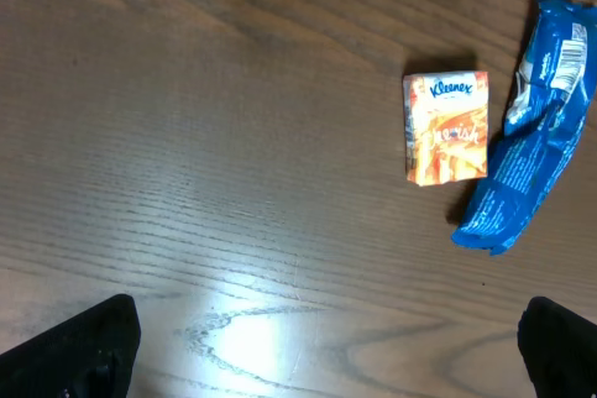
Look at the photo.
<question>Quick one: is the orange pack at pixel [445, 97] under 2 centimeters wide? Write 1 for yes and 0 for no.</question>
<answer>0</answer>
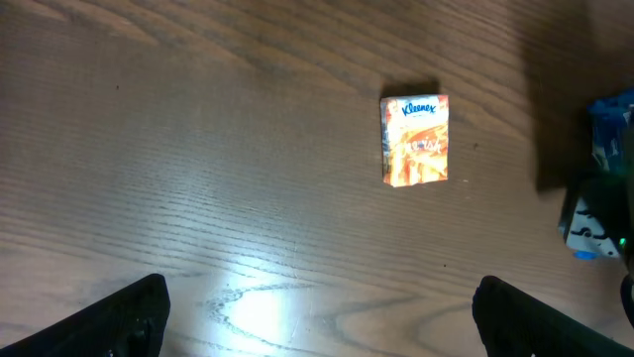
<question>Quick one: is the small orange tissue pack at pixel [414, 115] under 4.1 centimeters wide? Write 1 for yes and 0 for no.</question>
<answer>0</answer>
